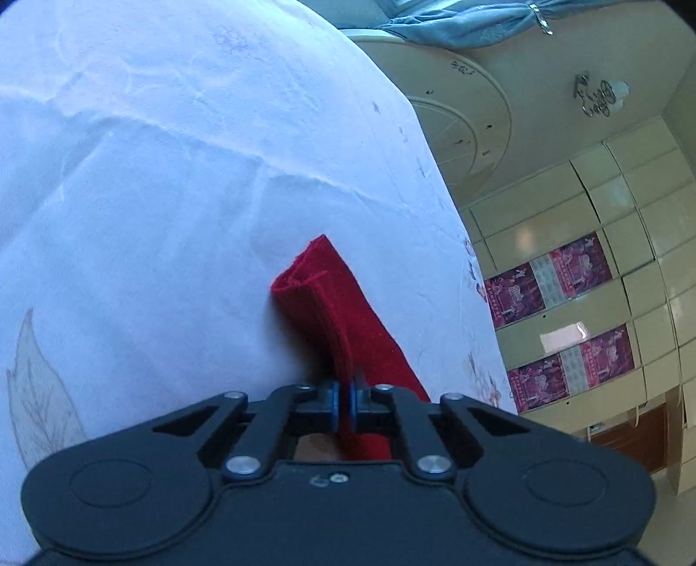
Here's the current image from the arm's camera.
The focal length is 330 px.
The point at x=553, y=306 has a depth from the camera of 210 centimeters.
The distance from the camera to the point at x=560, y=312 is 207 centimeters.
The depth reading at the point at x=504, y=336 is 231 centimeters.
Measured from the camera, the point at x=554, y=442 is 6 centimeters away.
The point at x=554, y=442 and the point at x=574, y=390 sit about 277 centimeters from each other.
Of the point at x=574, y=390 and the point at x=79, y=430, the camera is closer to the point at x=79, y=430.
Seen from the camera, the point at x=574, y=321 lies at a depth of 201 centimeters.
